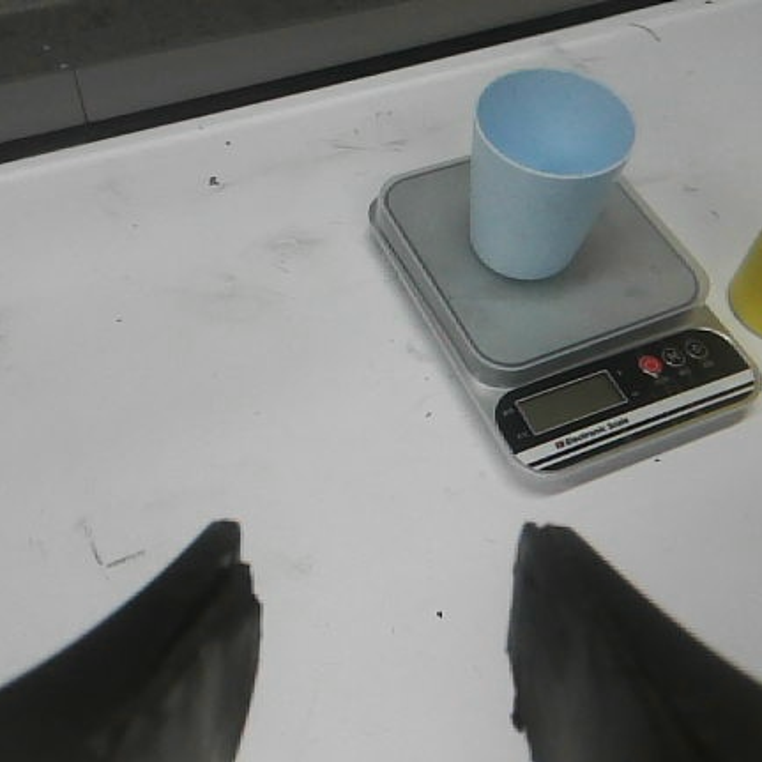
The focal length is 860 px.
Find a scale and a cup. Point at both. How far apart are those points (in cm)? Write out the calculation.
Scale: pixel (596, 366), depth ≈ 44.4 cm
Cup: pixel (554, 131), depth ≈ 43.3 cm
Difference in the image plane ≈ 11.9 cm
Depth difference = 44.4 - 43.3 = 1.1 cm
Total distance = sqrt(difference in the image plane^2 + depth difference^2) = sqrt(11.9^2 + 1.1^2) = 12.0 cm
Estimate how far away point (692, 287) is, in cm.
46.1
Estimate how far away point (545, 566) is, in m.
0.110
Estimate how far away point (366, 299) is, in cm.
48.7
